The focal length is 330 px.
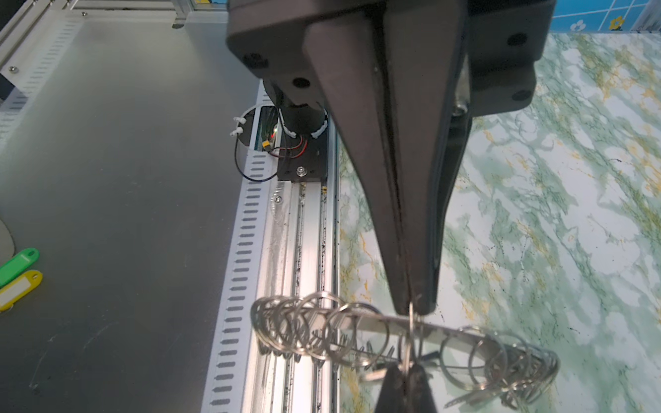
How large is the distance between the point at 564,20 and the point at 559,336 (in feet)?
2.258

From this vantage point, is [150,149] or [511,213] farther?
[150,149]

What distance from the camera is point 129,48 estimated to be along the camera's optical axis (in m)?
0.673

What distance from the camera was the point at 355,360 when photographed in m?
0.136

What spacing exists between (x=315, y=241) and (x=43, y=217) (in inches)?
13.49

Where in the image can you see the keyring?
[443,333]

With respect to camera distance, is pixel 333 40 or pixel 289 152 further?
pixel 289 152

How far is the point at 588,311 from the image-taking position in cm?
36.0

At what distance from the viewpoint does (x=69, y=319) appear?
0.439 meters

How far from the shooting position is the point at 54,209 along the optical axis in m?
0.515

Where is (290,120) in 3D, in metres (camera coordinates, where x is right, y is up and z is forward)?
(-0.052, 0.119, 0.505)

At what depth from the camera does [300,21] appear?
104 millimetres

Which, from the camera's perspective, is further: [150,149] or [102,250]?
[150,149]

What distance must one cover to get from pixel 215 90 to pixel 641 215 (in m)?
0.693

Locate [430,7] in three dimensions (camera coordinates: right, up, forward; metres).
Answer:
(0.028, 0.052, 0.087)

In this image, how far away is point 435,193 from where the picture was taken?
9.1cm

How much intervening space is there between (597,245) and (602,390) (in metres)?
0.172

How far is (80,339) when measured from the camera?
1.402 ft
